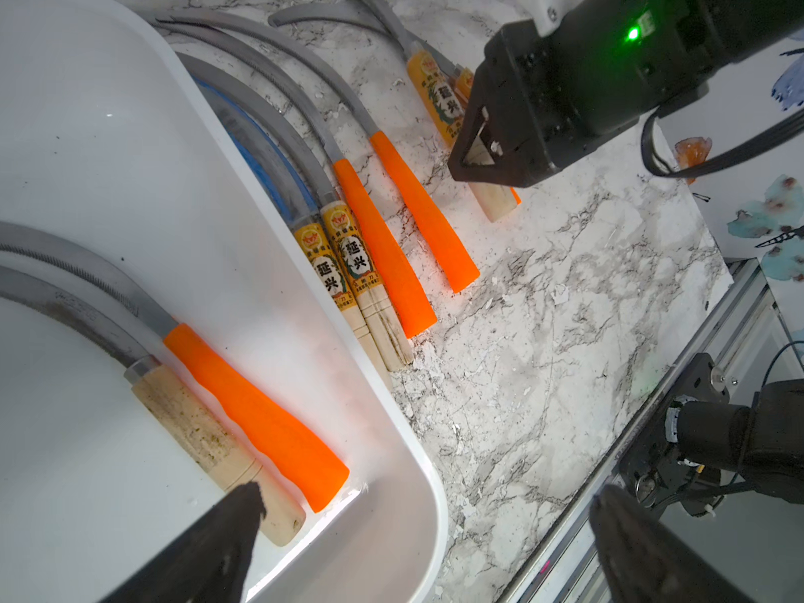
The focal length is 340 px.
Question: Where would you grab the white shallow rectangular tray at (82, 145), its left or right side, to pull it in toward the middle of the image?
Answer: right

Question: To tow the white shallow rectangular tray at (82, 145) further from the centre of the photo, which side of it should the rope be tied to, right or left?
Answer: left

